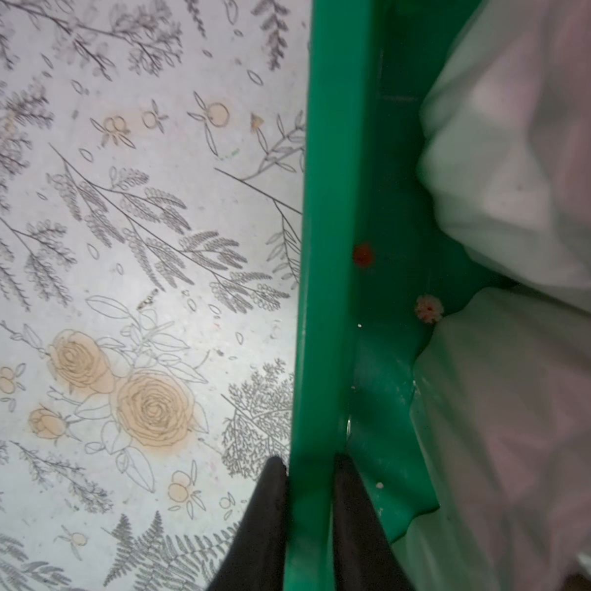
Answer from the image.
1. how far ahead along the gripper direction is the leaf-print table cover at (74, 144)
approximately 3.2 inches
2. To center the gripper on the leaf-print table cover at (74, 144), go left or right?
left
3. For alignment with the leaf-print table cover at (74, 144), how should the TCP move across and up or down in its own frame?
left: 3.8 inches and up: 3.0 inches
